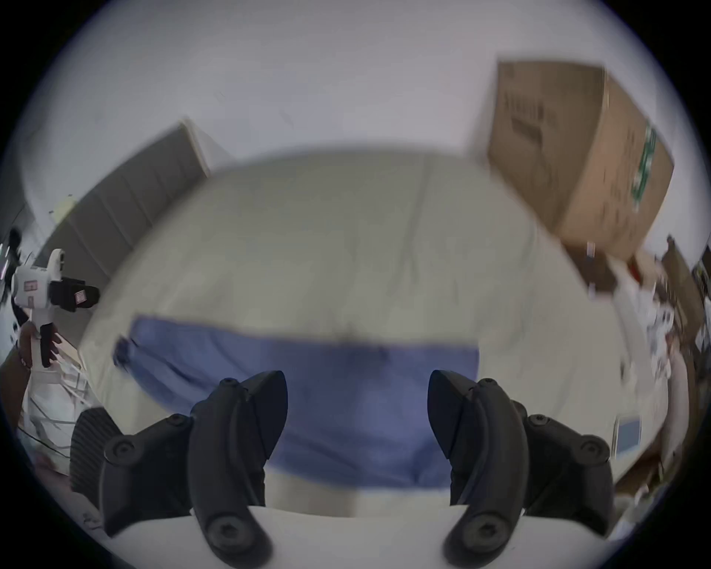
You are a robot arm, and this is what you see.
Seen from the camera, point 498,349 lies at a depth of twenty-six centimetres.
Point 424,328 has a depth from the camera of twenty-nine centimetres.
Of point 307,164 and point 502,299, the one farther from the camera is point 307,164.
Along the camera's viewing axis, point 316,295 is thirty-four centimetres out.
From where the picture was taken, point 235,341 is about twenty-nine centimetres away.
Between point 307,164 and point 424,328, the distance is seventy-seven centimetres.
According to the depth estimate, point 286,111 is seventy-two centimetres from the camera.
